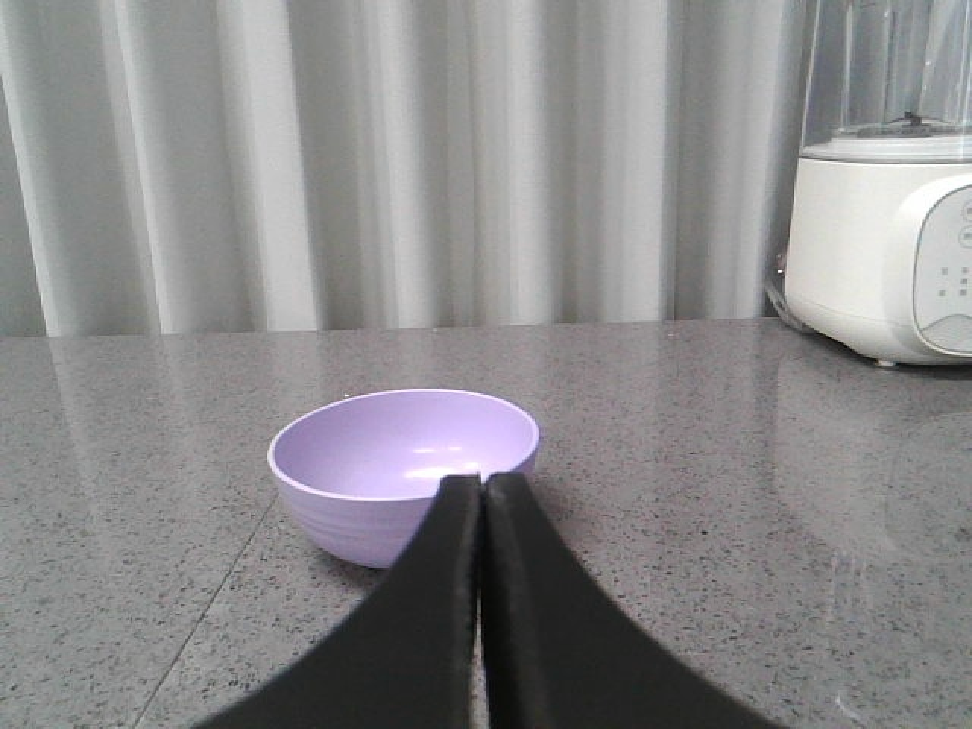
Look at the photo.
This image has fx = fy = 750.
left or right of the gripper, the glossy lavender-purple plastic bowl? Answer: I'd say left.
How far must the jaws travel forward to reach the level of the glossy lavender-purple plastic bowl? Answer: 26.1 cm from the fingertips.
